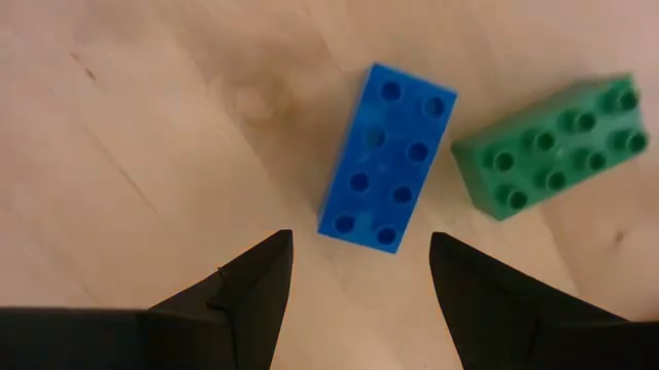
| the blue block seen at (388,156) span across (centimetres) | 3.2 |
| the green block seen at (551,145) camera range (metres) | 0.127 |
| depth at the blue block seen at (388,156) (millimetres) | 121 |
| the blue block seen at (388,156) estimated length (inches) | 2.5 |
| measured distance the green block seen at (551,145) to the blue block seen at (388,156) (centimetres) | 6.4 |
